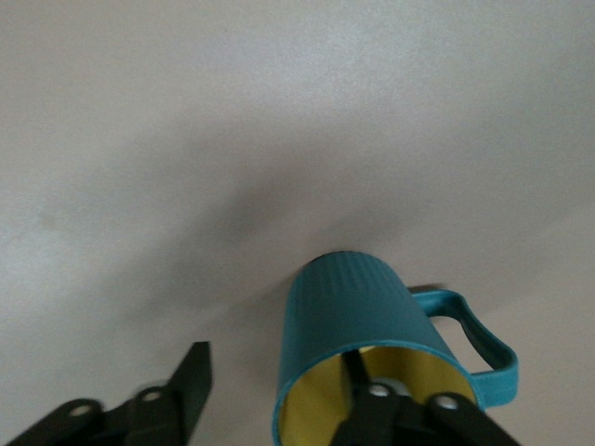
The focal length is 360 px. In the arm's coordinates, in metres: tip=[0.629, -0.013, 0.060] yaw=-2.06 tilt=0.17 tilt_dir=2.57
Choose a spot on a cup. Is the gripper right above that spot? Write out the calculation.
Cup: pixel (353, 297)
Where the gripper would land: (276, 355)
Gap right in the picture ~ 0.036 m
Gap up in the picture ~ 0.025 m
Picture right, in the arm's axes = (cos(yaw), sin(yaw)) = (cos(-2.06), sin(-2.06)) = (-0.470, -0.883)
Picture up, in the arm's axes = (-sin(yaw), cos(yaw)) = (0.883, -0.470)
Move = gap right * picture right + gap up * picture up = 0.036 * (-0.470, -0.883) + 0.025 * (0.883, -0.470) = (0.005, -0.044) m
New position = tip + move = (0.629, -0.013) + (0.005, -0.044) = (0.634, -0.057) m
Length of the move = sqrt(0.005**2 + (-0.044)**2) = 0.044 m
Lined up (within 0.02 m)? 0.044 >= 0.02, so no
